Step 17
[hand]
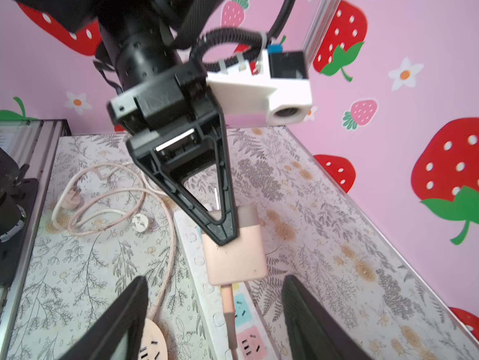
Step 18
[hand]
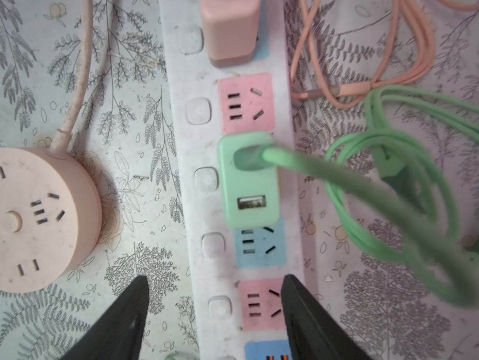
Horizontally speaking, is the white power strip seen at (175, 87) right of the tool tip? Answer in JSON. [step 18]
{"result": false}
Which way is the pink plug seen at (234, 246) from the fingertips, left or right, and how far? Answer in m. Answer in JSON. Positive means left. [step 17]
{"left_m": -0.015}
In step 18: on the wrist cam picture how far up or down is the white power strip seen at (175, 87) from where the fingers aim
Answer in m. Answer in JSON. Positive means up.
{"up_m": 0.073}
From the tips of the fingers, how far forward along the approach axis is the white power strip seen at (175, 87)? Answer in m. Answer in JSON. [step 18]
{"result_m": 0.081}
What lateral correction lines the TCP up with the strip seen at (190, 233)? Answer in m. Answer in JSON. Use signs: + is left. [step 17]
{"left_m": 0.041}
